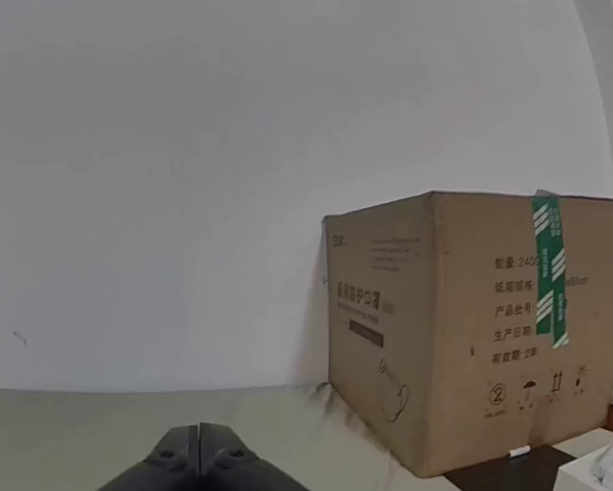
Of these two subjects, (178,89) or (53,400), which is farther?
(178,89)

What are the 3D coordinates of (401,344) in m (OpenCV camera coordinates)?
(0.189, 0.187, 0.808)

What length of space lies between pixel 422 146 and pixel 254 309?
758mm

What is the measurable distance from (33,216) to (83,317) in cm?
34.0

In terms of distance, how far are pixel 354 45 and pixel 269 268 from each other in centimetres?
78.3

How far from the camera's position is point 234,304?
120.6 centimetres

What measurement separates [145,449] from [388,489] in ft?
1.573

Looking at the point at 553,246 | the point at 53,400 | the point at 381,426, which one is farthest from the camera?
the point at 53,400

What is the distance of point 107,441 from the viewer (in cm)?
76.3

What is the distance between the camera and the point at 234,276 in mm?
1207

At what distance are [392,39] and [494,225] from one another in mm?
920

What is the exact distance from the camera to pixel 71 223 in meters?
1.079

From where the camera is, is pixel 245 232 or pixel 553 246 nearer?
pixel 553 246

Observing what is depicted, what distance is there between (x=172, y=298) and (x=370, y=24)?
111.2cm

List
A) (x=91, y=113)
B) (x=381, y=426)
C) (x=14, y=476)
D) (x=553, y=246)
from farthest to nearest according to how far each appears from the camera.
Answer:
(x=91, y=113), (x=381, y=426), (x=553, y=246), (x=14, y=476)

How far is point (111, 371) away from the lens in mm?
1102

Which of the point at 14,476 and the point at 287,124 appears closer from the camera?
the point at 14,476

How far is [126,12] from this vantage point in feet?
3.704

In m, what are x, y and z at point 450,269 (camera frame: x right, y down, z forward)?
(0.242, 0.038, 0.692)

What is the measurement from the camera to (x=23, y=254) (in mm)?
1036

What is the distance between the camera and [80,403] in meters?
0.965

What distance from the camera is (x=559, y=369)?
29.71 inches

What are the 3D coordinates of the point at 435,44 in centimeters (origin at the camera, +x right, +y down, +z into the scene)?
(49.6, -70.5, 140.3)
